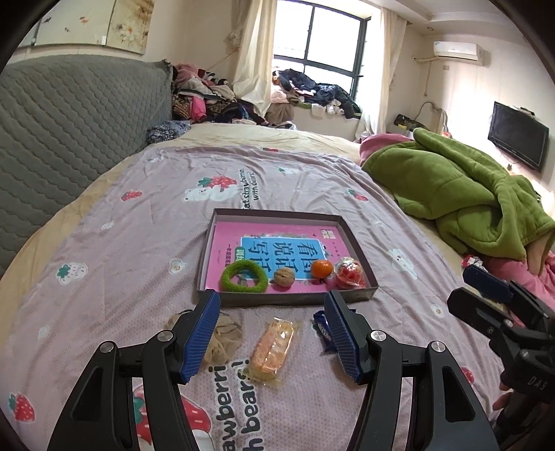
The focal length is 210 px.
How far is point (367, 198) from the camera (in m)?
0.67
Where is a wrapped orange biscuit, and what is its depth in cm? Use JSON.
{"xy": [274, 347], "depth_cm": 24.1}
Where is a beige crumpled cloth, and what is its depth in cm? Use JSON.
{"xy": [224, 338], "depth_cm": 24.2}
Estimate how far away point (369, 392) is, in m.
0.05
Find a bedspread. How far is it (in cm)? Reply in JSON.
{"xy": [139, 243], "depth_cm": 37.6}
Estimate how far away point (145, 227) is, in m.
0.42
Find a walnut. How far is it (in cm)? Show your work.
Location: (283, 277)
Edges: (273, 275), (294, 278)
Size in the image = √((294 - 273)² + (278 - 275)²) = 21 px
Physical size ≈ 3.5 cm
Distance = focal length × physical size / size in the image = 210 × 3.5 / 21 = 35.0 cm
